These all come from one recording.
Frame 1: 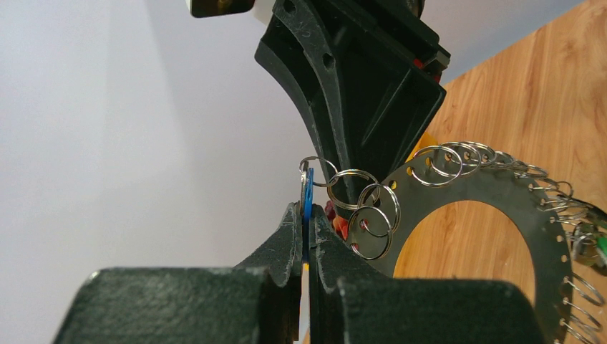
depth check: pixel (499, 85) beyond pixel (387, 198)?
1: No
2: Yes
2

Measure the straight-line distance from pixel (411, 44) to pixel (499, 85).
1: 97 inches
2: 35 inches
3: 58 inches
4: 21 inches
4

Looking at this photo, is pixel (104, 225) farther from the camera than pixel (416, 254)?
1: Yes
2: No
1

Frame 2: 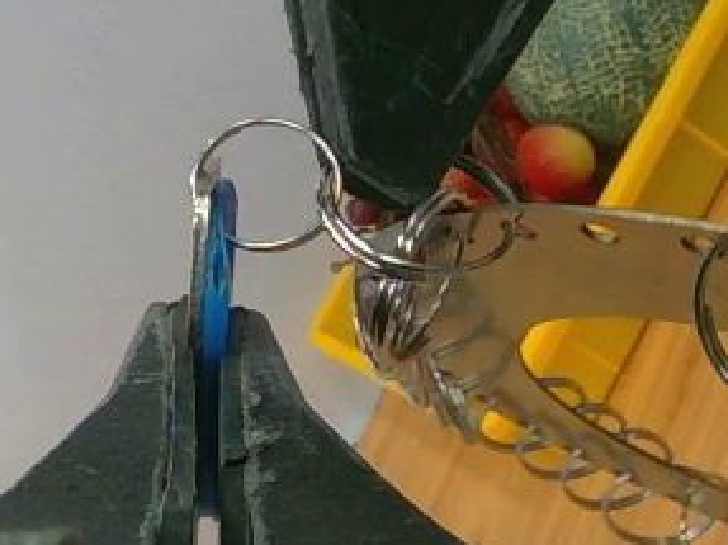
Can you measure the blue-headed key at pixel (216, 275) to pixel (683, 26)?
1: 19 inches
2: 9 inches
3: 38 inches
1

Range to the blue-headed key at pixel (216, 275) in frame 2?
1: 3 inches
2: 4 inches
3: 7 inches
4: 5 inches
4

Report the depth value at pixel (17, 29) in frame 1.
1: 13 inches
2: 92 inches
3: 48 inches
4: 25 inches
4

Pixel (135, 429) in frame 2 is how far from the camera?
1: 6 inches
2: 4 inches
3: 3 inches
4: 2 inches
2

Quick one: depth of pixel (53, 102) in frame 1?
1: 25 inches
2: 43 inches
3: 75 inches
1

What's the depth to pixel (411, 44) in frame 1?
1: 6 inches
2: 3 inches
1

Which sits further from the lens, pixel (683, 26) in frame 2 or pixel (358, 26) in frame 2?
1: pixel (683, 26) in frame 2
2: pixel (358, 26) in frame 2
1

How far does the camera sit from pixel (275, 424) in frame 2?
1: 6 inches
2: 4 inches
2

